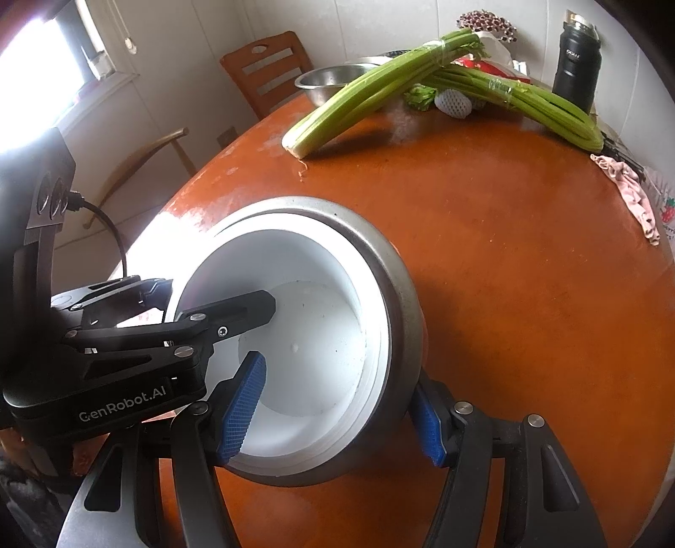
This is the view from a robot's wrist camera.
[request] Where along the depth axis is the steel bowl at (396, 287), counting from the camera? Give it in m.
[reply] Somewhere near 0.09 meters.
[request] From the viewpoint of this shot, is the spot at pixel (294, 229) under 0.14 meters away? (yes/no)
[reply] yes
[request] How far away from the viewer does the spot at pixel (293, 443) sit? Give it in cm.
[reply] The spot at pixel (293, 443) sits about 10 centimeters away.
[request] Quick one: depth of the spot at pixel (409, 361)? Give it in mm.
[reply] It's about 85 millimeters away.
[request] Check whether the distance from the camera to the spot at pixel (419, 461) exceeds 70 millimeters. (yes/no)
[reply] yes
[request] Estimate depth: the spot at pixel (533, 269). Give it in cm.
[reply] Close to 19 centimeters.
